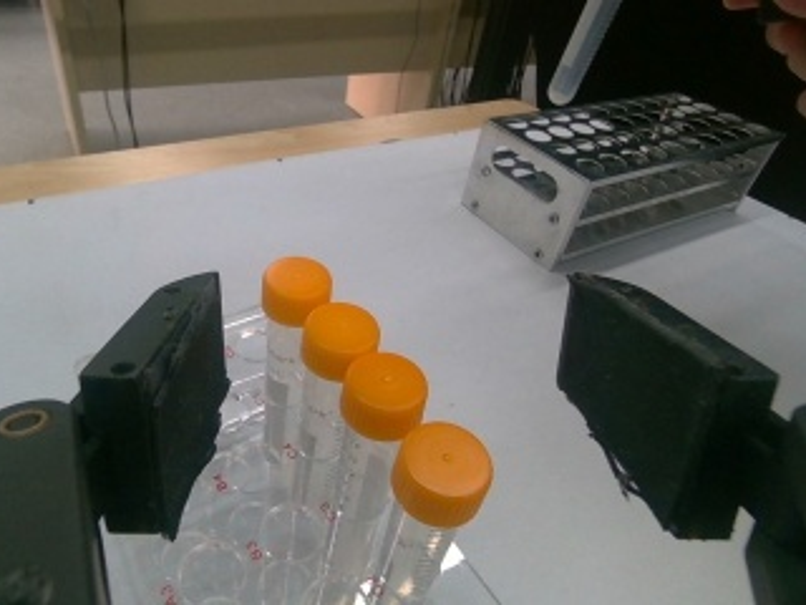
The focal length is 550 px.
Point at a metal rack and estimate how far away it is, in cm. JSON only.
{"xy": [620, 177], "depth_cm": 35.7}
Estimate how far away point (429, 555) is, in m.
0.133
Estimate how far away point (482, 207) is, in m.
0.434
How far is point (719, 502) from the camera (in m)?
0.073
